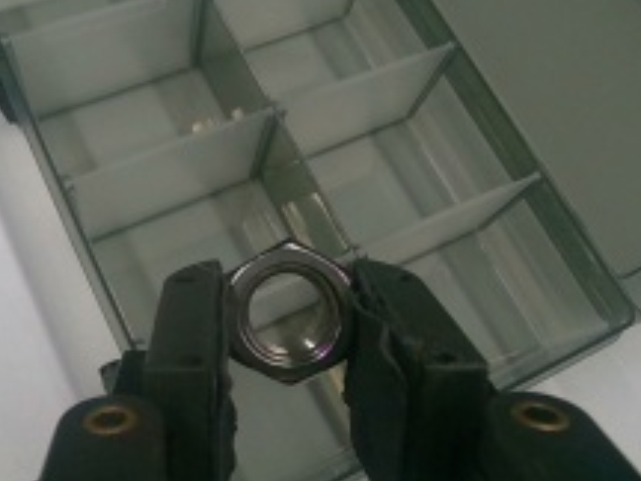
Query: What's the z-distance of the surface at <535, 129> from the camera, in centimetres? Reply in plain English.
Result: Somewhere near 24.9 centimetres.
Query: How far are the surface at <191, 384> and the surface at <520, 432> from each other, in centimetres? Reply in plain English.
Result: I'd say 3.5 centimetres.
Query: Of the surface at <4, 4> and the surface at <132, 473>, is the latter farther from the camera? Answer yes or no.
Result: No.
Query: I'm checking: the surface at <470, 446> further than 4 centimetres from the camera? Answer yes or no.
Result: Yes.
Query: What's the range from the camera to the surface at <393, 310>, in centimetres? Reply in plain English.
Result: About 8.7 centimetres from the camera.
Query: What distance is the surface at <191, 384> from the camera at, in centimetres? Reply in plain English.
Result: I'd say 7.1 centimetres.
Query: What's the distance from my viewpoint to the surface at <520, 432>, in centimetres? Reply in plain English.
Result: 6.9 centimetres from the camera.
